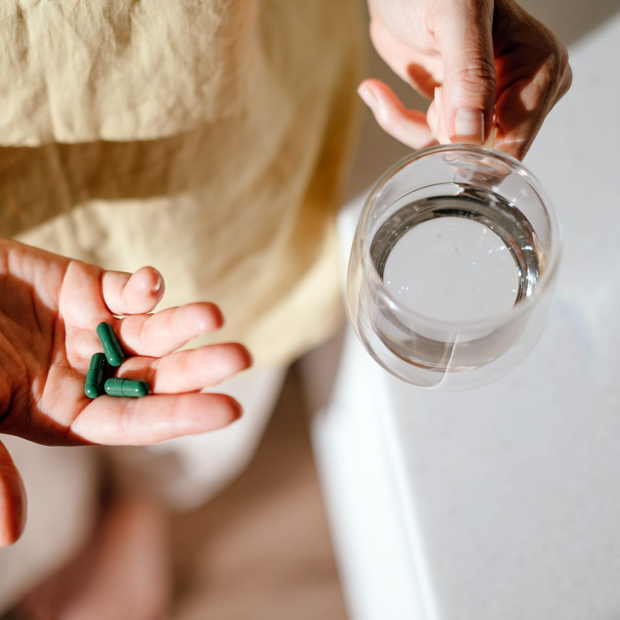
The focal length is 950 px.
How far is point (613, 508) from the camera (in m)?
0.497
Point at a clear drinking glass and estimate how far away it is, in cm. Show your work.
Position in the image: (454, 268)
Edge pixels: (426, 386), (479, 147)
Span in the image = √((479 − 426)² + (386 − 147)²) = 245 px
True span ≈ 10.6 cm
Distance from the camera = focal length × true span ÷ span in the image = 950 × 10.6 ÷ 245 = 41.1 cm
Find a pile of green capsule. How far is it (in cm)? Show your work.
Position in the image: (108, 365)
Edge pixels: (97, 324), (118, 397)
Span in the image = √((118 − 97)² + (397 − 324)²) = 76 px
True span ≈ 3.4 cm
Distance from the camera = focal length × true span ÷ span in the image = 950 × 3.4 ÷ 76 = 42.5 cm
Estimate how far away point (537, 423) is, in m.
0.520
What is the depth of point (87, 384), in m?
0.428
